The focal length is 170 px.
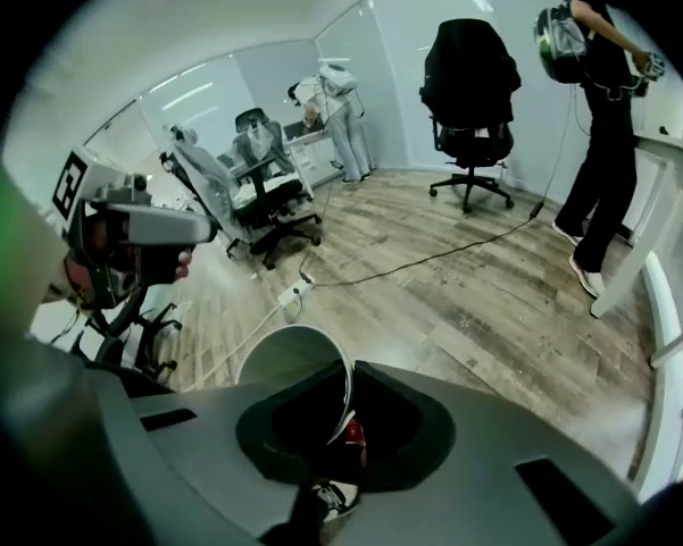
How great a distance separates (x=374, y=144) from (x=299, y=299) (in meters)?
2.504

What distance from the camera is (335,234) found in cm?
126.5

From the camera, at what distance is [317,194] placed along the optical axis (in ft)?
7.245

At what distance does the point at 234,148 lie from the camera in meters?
1.339

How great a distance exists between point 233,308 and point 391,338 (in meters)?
0.989

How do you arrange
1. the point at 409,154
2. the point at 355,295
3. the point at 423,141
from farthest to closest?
1. the point at 409,154
2. the point at 423,141
3. the point at 355,295

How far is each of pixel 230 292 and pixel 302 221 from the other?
2.655 feet

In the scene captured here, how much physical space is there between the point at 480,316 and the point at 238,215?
1357 mm

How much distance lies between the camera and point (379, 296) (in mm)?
753

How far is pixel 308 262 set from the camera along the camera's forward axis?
110.4cm

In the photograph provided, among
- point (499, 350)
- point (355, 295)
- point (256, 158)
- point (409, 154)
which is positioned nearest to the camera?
point (499, 350)

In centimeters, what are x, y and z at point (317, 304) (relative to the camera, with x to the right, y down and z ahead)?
(-11.7, 15.6, 82.7)

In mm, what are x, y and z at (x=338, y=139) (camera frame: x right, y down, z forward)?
(-53, -1552, 1711)

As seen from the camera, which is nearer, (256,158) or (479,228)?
(479,228)

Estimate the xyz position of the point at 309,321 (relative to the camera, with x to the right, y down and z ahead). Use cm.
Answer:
(-14.8, 22.4, 76.6)

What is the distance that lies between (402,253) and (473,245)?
40.1 centimetres

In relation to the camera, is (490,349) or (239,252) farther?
(239,252)

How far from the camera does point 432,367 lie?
0.479 m

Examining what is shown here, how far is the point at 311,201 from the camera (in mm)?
2047

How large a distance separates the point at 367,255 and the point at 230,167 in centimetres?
217.1

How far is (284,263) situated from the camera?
118.6 centimetres

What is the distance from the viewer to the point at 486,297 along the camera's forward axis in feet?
1.873

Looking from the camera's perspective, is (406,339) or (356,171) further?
(356,171)
